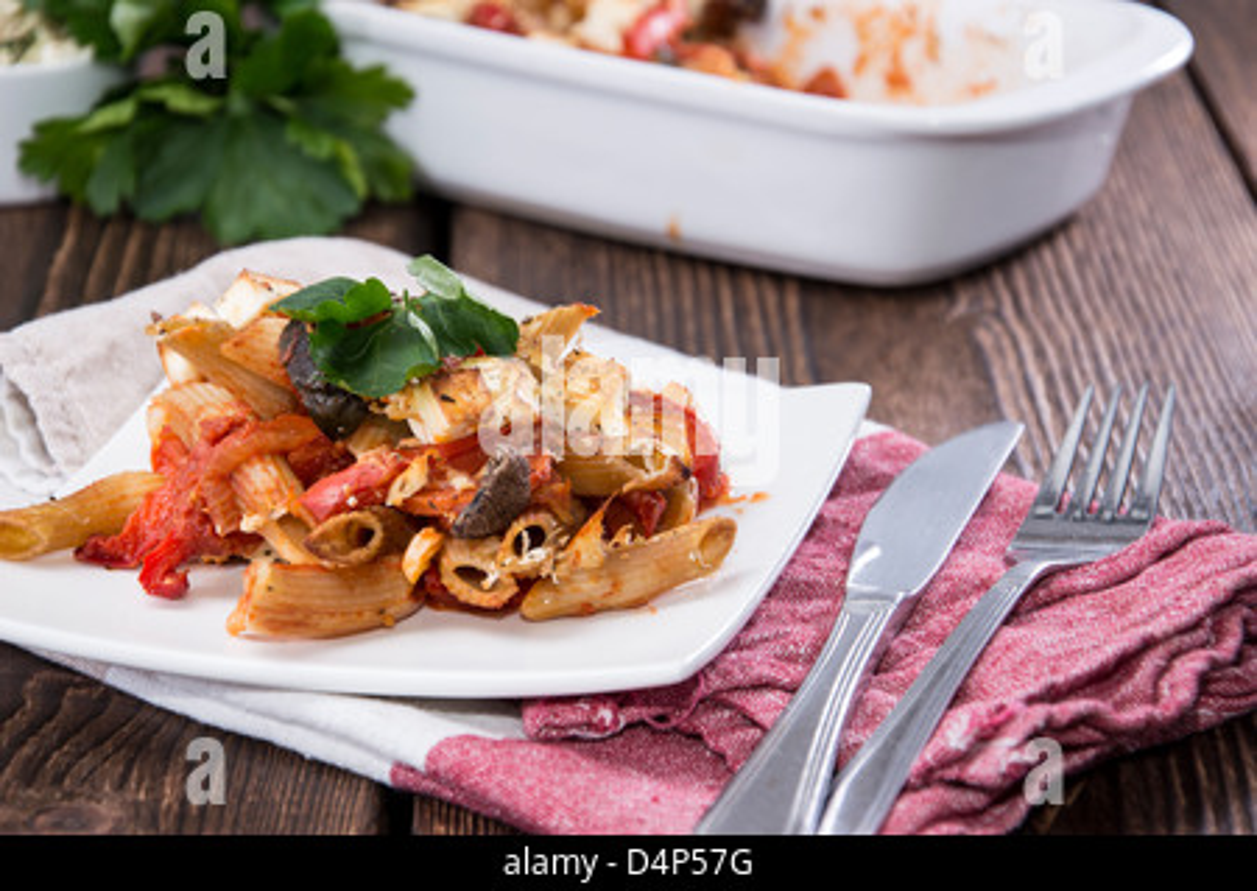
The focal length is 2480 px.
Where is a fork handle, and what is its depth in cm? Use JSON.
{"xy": [920, 713], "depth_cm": 49.8}
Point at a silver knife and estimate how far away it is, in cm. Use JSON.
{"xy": [861, 632], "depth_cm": 52.3}
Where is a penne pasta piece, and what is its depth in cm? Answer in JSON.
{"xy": [632, 571], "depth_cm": 51.9}
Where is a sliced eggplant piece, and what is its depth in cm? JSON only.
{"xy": [317, 386], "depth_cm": 52.8}
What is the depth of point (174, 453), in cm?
55.0
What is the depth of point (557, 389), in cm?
53.3
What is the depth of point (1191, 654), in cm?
51.1
